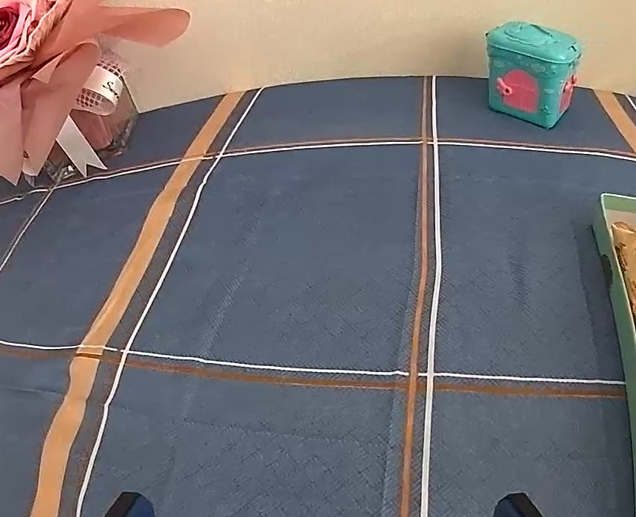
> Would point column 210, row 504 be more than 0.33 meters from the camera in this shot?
no
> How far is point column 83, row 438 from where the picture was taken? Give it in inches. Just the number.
9.8
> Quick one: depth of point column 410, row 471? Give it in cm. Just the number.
20.5
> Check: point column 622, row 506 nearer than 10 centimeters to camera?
no
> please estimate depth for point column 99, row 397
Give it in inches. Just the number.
10.6
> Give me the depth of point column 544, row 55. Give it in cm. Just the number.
34.2
